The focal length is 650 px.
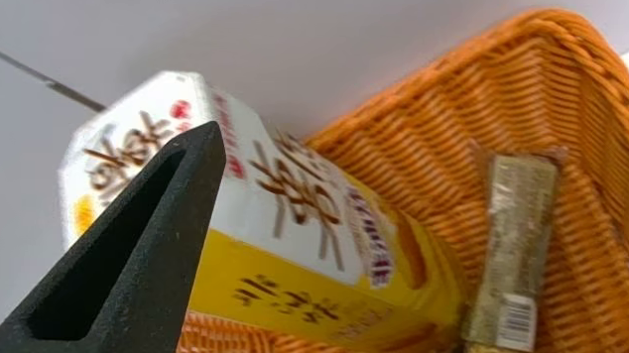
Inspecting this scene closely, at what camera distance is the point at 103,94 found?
12.22 inches

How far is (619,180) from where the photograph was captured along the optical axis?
290mm

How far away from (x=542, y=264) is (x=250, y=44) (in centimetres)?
17.6

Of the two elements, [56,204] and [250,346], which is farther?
[250,346]

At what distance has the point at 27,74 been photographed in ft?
0.96

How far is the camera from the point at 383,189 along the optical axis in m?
0.37

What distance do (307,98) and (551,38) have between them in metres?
0.13

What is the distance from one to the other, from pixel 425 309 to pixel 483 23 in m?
0.15

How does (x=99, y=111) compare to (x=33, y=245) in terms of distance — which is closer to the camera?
(x=99, y=111)

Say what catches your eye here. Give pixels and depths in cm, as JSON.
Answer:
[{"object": "yellow snack box", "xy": [302, 249], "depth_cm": 21.5}, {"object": "wrapped chocolate pack", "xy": [508, 269], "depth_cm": 30.3}]

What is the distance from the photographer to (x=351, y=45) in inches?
12.44

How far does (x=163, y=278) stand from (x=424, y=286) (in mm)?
211

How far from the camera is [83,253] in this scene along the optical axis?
0.09 m

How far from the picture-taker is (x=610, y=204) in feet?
1.03

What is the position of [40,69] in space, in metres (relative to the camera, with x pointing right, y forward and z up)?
(-0.115, 0.292, 0.045)

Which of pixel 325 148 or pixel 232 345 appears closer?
pixel 325 148

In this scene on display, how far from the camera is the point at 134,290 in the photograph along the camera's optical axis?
0.278 feet

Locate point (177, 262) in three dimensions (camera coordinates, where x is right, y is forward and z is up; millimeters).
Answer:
(-20, 100, -13)
